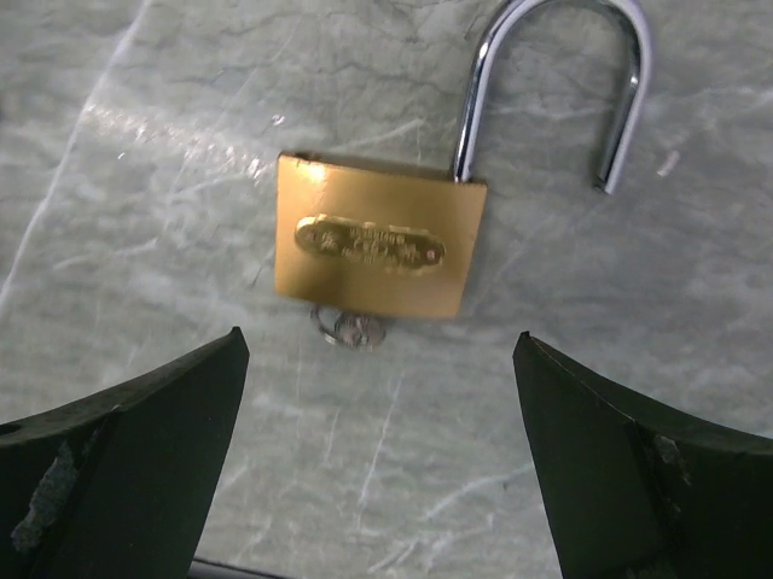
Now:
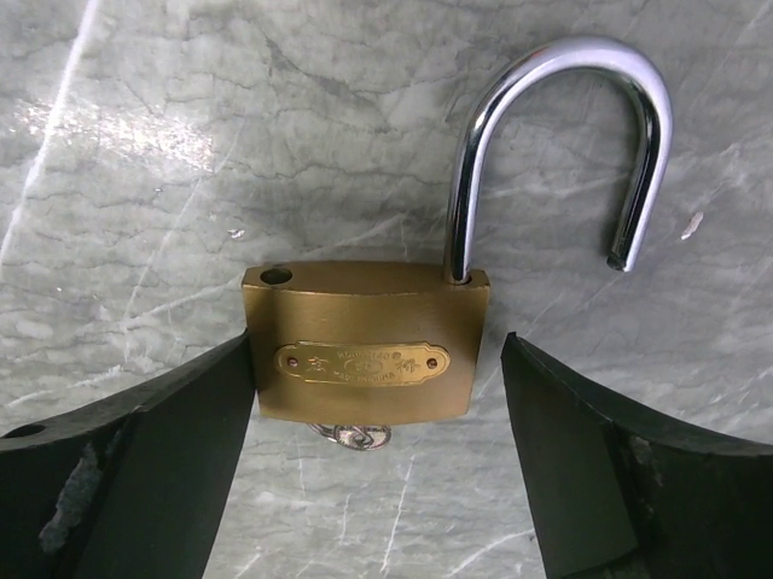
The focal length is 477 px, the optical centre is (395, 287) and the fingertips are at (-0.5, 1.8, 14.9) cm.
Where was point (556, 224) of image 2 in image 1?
[549, 147]
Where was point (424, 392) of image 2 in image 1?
[421, 286]
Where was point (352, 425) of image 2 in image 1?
[352, 316]
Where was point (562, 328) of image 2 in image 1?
[548, 252]
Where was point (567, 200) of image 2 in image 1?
[560, 125]
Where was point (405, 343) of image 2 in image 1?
[410, 228]
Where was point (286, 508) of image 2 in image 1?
[279, 415]
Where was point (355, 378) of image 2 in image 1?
[361, 258]
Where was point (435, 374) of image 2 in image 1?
[432, 267]
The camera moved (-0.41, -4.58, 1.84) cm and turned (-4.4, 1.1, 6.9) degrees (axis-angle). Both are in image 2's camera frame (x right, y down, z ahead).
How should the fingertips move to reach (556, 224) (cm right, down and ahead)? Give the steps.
Match in image 1: (549, 147)
Lens distortion: small
Without the rotation = (549, 147) rotated by (4.4, -1.1, -6.9) degrees = (523, 90)
Parallax in y = 90 - 224 = -134 px
Pixels from centre = 90 - 287 = -197 px
Depth = (focal length * move down - pixels from centre * move ahead) / parallax = (477 * (-4.58) - (-197) * 1.84) / (-134) = (-2184.66 - (-362.48)) / (-134) = -1822.18 / (-134) = 13.6 cm
Right of the camera = (x - centre x) * depth / focal length = (556 - 395) * 13.6 / 477 = 4.6 cm
Down from the camera = (y - centre y) * depth / focal length = (224 - 287) * 13.6 / 477 = -1.8 cm
From the fingertips = (right, down, depth) - fingertips = (4.6, -1.8, 13.6) - (-0.5, 1.8, 14.9) = (5.1, -3.6, -1.3) cm
Is that point where the fingertips would close? no
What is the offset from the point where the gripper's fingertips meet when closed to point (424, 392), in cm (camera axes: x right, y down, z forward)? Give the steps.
Match in image 1: (421, 286)
Lens distortion: small
Without the rotation = (421, 286) rotated by (4.4, -1.1, -6.9) degrees = (409, 247)
Parallax in y = 247 - 392 = -145 px
Pixels from centre = 247 - 287 = -40 px
Depth = (focal length * move down - pixels from centre * move ahead) / parallax = (477 * (-4.58) - (-40) * 1.84) / (-145) = (-2184.66 - (-73.6)) / (-145) = -2111.06 / (-145) = 14.6 cm
Right of the camera = (x - centre x) * depth / focal length = (424 - 395) * 14.6 / 477 = 0.9 cm
Down from the camera = (y - centre y) * depth / focal length = (392 - 287) * 14.6 / 477 = 3.2 cm
From the fingertips = (right, down, depth) - fingertips = (0.9, 3.2, 14.6) - (-0.5, 1.8, 14.9) = (1.4, 1.4, -0.3) cm
Is that point where the fingertips would close? yes
